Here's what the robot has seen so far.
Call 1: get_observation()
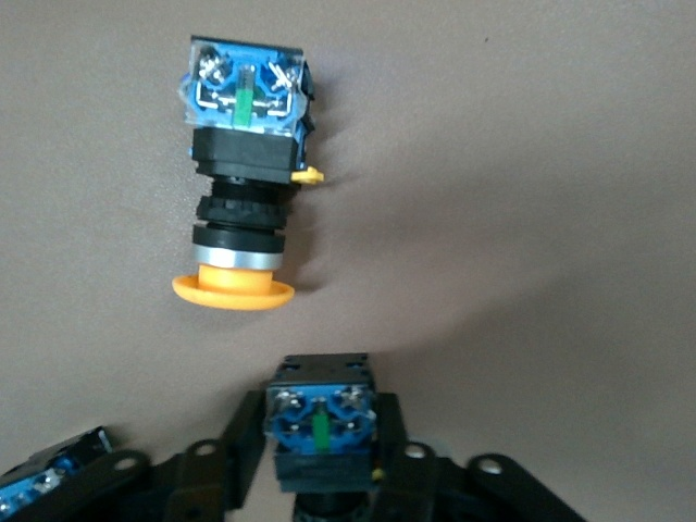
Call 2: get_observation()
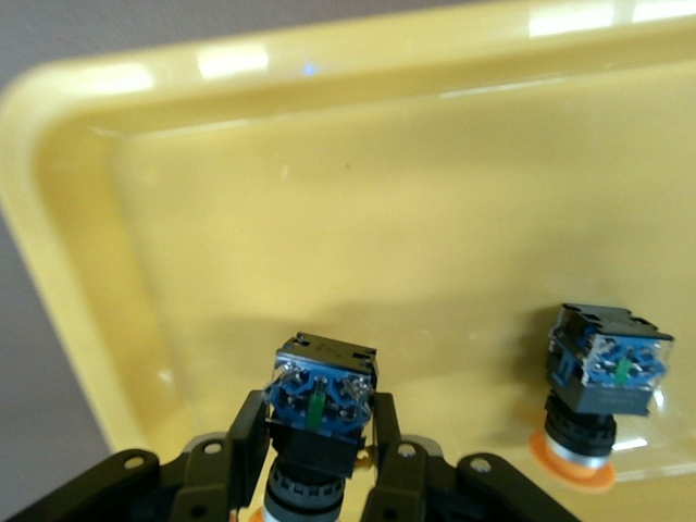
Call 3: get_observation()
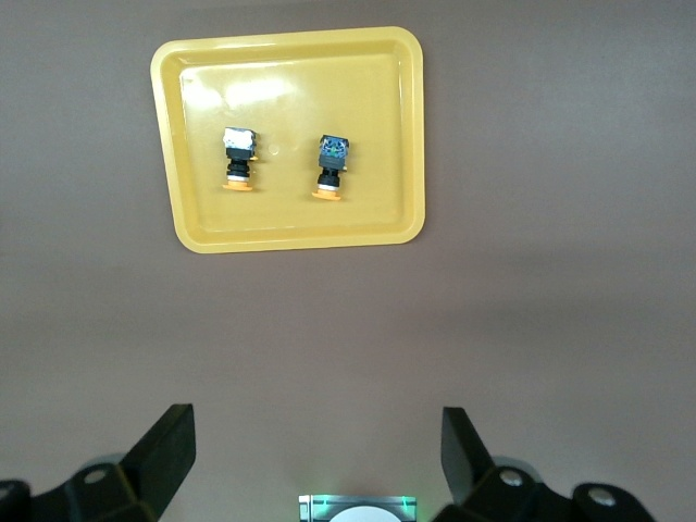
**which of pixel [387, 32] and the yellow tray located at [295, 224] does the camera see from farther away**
The farther one is the yellow tray located at [295, 224].

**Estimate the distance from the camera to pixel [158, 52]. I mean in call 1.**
Around 0.148 m.

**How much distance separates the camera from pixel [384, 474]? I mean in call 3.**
0.688 m, roughly.

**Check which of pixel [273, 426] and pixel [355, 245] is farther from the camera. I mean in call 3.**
Pixel [273, 426] is the farther one.

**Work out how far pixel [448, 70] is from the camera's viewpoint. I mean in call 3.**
0.534 m.

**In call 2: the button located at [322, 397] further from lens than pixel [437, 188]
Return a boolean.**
False

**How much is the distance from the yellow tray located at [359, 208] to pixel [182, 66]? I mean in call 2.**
The distance is about 0.082 m.

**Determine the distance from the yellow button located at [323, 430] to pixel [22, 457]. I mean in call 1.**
0.135 m or so.

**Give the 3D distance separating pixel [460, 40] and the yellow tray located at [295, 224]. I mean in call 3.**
Roughly 0.319 m in a straight line.

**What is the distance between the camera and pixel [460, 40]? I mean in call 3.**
The camera is 0.525 m from pixel [460, 40].

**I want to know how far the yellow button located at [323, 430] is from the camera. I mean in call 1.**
The camera is 0.138 m from the yellow button located at [323, 430].

